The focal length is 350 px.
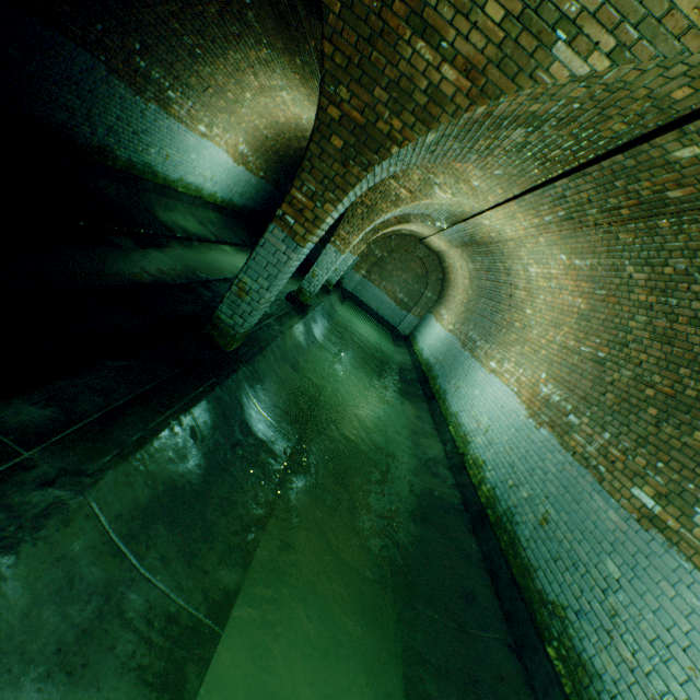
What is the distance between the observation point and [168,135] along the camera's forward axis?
331 inches

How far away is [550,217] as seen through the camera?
5160 millimetres

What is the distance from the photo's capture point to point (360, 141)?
3459 millimetres

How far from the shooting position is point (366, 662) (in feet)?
9.95

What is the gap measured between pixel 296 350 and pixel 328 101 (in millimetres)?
4670

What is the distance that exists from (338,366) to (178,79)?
7.25 meters

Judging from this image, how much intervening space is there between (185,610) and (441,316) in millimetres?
14493

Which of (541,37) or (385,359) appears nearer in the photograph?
(541,37)

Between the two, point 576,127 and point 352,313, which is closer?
point 576,127

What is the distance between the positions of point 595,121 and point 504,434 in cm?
499

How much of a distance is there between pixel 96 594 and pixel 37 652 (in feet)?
1.10

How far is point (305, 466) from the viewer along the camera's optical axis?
4727 millimetres

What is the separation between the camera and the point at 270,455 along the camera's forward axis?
420cm

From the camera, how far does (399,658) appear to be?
3.19m

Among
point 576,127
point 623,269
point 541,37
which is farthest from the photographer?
point 623,269

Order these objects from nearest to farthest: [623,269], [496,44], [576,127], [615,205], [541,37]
[541,37]
[496,44]
[576,127]
[615,205]
[623,269]

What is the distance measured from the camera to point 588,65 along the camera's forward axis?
2.40m

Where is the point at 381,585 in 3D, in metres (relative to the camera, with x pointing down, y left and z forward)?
(2.61, -0.34, 3.87)

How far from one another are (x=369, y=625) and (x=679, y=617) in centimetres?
265

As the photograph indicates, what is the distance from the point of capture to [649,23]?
208 centimetres

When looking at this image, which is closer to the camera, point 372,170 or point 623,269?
point 372,170

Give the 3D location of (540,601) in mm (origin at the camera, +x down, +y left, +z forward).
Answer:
(2866, -2179, 3996)

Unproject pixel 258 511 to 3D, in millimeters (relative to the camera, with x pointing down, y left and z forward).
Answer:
(1573, 890, 3412)
